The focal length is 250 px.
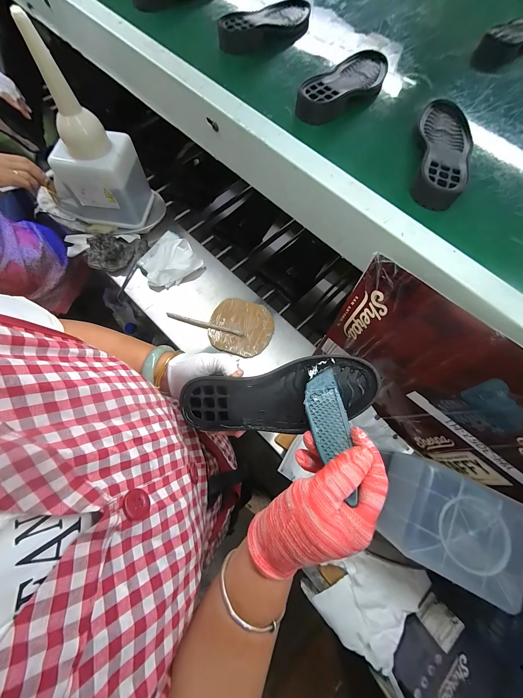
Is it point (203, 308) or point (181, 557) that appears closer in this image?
point (181, 557)

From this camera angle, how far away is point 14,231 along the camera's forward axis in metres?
0.894

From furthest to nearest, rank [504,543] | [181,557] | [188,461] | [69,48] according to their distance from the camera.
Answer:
[69,48] > [504,543] > [188,461] > [181,557]

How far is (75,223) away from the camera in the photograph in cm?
68.0

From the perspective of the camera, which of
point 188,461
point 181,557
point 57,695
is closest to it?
point 57,695

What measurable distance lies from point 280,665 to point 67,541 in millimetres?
1071

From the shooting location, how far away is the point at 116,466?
0.680 feet

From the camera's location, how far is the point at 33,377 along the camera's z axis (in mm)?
186

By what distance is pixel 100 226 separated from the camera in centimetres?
67.8

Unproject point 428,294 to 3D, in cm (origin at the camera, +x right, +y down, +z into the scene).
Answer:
(20.1, -6.6, 29.8)

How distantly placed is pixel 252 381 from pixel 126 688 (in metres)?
0.229

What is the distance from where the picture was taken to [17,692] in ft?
0.412

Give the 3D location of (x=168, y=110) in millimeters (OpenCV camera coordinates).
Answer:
(-167, -429, 446)

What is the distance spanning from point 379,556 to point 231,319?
560 millimetres

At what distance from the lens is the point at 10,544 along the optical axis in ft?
0.498

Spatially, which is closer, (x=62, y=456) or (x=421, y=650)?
(x=62, y=456)

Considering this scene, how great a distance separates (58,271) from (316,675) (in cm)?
159.3

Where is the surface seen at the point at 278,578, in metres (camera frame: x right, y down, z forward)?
(0.013, 0.183, 0.198)

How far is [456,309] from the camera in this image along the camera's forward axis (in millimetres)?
285

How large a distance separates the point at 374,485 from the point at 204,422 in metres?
0.180

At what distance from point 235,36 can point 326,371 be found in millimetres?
600

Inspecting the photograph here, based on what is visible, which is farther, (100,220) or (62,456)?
(100,220)

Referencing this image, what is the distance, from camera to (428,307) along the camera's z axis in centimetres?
30.8
